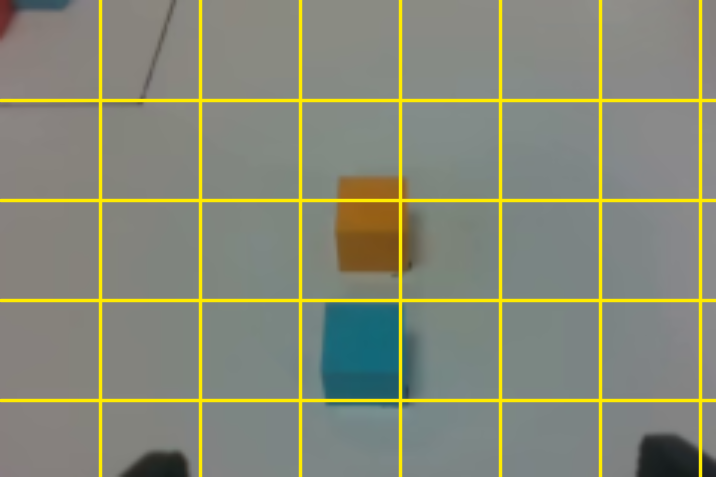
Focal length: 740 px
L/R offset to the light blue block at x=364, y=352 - 0.4cm left
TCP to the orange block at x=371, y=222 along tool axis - 29.7cm
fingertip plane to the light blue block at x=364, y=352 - 22.9cm
